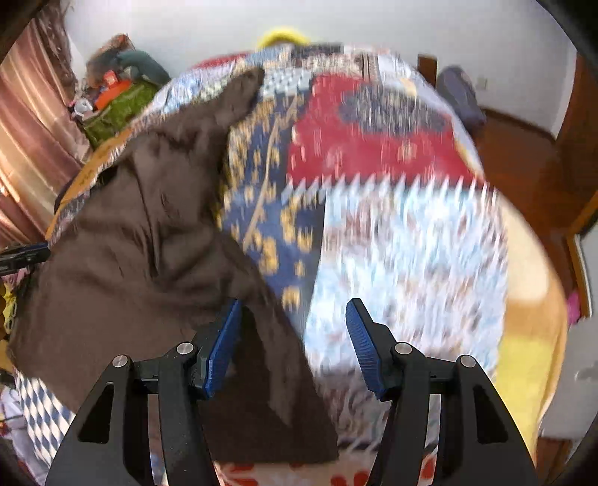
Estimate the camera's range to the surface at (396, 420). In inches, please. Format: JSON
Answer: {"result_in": 1.7}
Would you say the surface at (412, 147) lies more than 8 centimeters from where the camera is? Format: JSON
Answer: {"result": true}
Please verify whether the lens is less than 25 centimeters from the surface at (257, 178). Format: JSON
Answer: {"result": true}
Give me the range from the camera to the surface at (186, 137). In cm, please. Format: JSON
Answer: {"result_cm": 20.7}
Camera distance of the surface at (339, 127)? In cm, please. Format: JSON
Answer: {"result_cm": 16.1}
